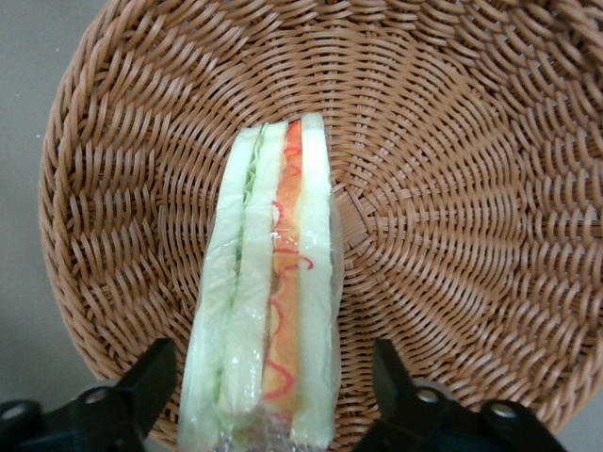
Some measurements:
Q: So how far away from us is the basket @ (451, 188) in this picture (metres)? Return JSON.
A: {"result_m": 0.205}
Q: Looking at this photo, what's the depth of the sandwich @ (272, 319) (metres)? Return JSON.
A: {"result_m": 0.126}
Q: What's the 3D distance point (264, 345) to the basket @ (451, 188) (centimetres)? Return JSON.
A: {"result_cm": 14.1}
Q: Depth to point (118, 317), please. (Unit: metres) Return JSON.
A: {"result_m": 0.198}
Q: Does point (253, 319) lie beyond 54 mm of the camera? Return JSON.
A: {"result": true}
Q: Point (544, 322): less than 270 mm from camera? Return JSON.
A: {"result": true}
